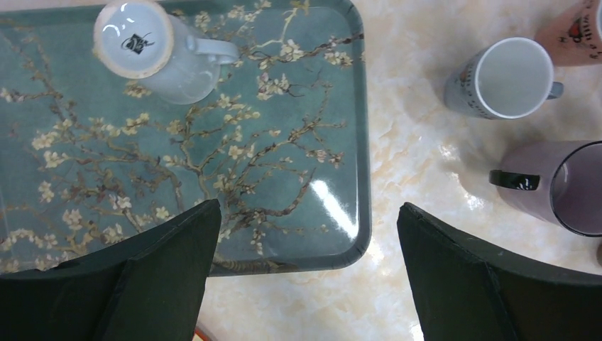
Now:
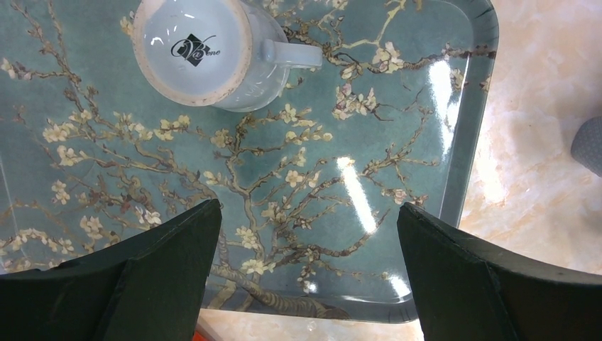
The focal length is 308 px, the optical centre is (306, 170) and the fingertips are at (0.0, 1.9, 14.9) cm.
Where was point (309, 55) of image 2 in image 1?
[225, 47]
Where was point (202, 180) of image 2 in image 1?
[162, 164]
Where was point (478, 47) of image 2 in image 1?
[353, 34]
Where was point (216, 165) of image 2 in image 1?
[173, 150]
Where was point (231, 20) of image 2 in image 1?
[159, 19]
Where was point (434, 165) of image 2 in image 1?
[343, 126]
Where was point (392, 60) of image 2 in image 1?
[294, 51]
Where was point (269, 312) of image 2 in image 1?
[229, 274]
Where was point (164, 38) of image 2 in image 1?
[116, 37]
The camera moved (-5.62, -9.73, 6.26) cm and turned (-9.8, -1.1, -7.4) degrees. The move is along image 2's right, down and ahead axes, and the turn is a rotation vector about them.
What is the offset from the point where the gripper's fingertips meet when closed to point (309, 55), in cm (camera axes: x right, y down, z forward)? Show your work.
Same point in image 1: (225, 47)
Lens distortion: small
Without the rotation = (225, 47) rotated by (9.8, 1.1, 7.4) degrees = (246, -29)
Shift in y = -29 - 55 = -84 px
Pixels from centre = -29 - 170 = -199 px
Depth = (focal length · move down - pixels from centre · move ahead) / shift = (308 · (-9.73) - (-199) · 6.26) / (-84) = (-2996.84 - (-1245.74)) / (-84) = -1751.1 / (-84) = 20.8 cm
Right of the camera = (x - centre x) · depth / focal length = (309 - 306) · 20.8 / 308 = 0.2 cm
Down from the camera = (y - centre y) · depth / focal length = (55 - 170) · 20.8 / 308 = -7.8 cm
Offset = (right, down, depth) - fingertips = (0.2, -7.8, 20.8) - (0.0, 1.9, 14.9) = (0.2, -9.7, 5.9) cm
Between the fingers? no
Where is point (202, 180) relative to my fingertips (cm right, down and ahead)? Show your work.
Same point in image 1: (162, 164)
Lens distortion: small
Without the rotation = (162, 164) rotated by (9.8, 1.1, 7.4) degrees = (171, 92)
Shift in y = 92 - 180 = -88 px
Pixels from centre = 92 - 170 = -78 px
Depth = (focal length · move down - pixels from centre · move ahead) / shift = (308 · (-9.73) - (-78) · 6.26) / (-88) = (-2996.84 - (-488.28)) / (-88) = -2508.56 / (-88) = 28.5 cm
Right of the camera = (x - centre x) · depth / focal length = (202 - 306) · 28.5 / 308 = -9.6 cm
Down from the camera = (y - centre y) · depth / focal length = (180 - 170) · 28.5 / 308 = 0.9 cm
Offset = (right, down, depth) - fingertips = (-9.6, 0.9, 28.5) - (0.0, 1.9, 14.9) = (-9.6, -1.0, 13.6) cm
Between the fingers? no
